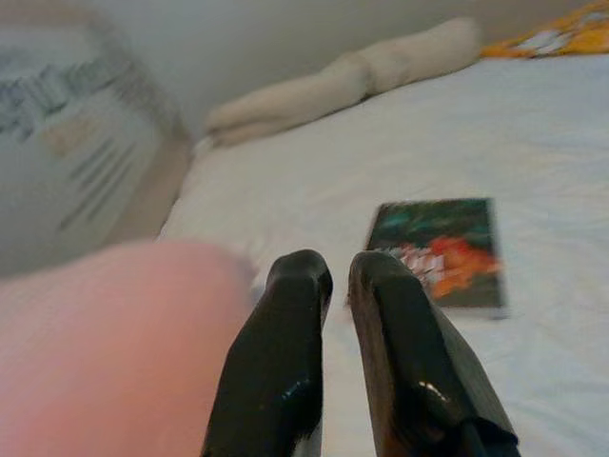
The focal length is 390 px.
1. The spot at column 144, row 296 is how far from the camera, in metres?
0.281 m
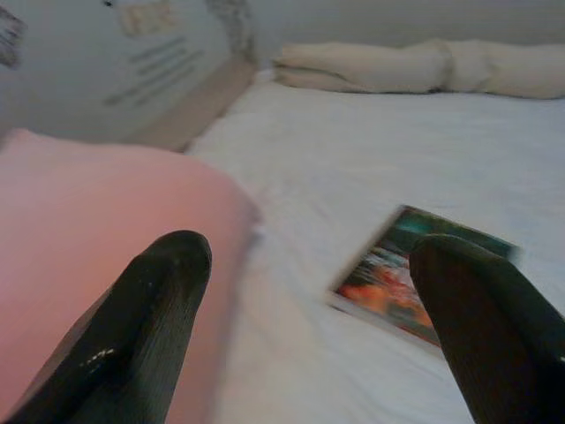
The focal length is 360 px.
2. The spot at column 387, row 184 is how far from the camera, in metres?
0.574 m
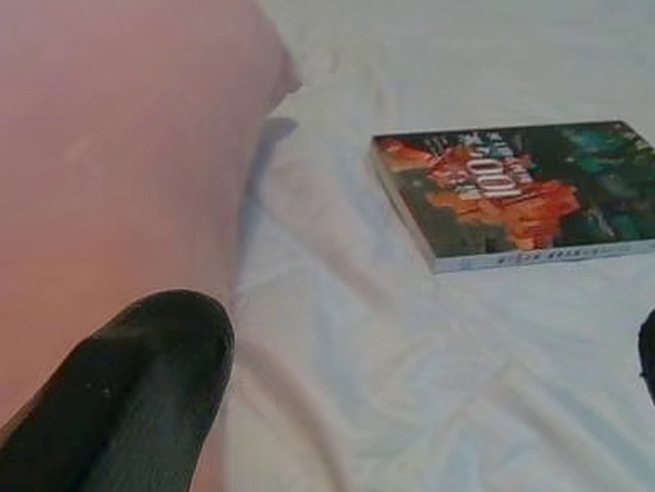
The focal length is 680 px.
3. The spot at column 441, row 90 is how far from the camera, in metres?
0.577 m
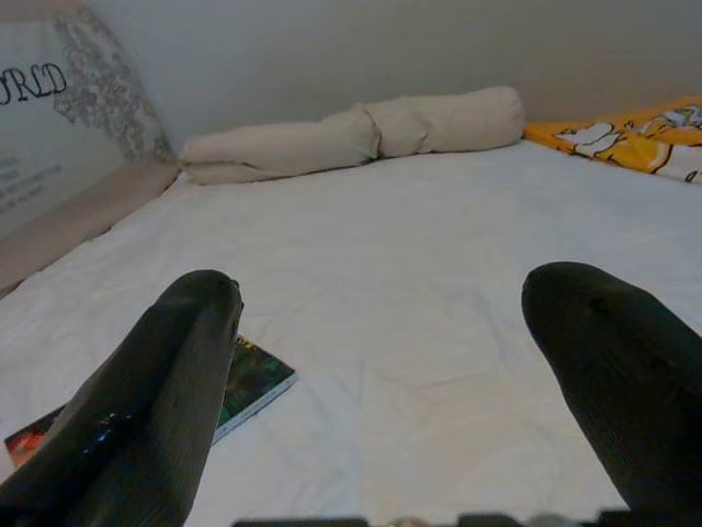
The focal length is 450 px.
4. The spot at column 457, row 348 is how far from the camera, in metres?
0.412 m
